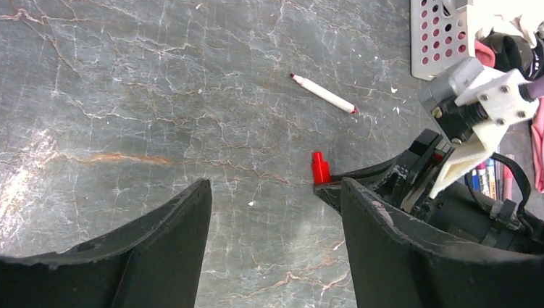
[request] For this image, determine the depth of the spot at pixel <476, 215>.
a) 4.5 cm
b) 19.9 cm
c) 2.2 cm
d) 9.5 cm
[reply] b
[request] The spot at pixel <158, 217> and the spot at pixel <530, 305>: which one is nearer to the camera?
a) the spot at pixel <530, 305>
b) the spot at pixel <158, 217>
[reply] a
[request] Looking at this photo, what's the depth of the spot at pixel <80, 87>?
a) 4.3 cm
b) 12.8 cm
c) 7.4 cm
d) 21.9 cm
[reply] d
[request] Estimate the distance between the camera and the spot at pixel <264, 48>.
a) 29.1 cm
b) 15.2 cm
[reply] a
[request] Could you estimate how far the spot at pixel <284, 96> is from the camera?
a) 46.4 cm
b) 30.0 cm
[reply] b
